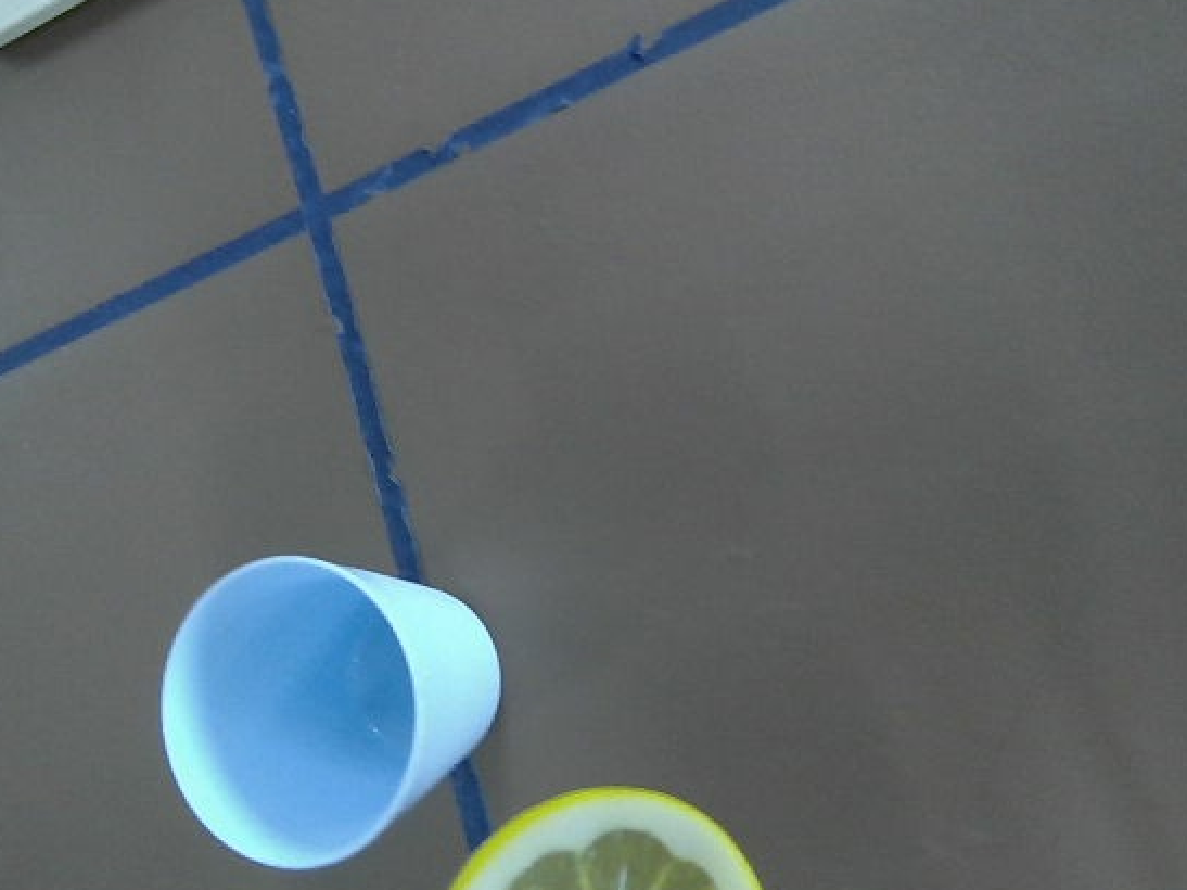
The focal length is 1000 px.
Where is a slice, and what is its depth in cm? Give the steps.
Location: (604, 871)
Edges: (461, 872), (751, 872)
Size in pixels = 751 - 461 = 290 px
Actual size ≈ 4.3 cm
Depth = focal length * actual size / size in pixels = 1000 * 4.3 / 290 = 14.8 cm
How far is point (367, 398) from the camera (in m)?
0.355
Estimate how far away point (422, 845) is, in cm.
32.7
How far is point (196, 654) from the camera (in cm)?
27.7
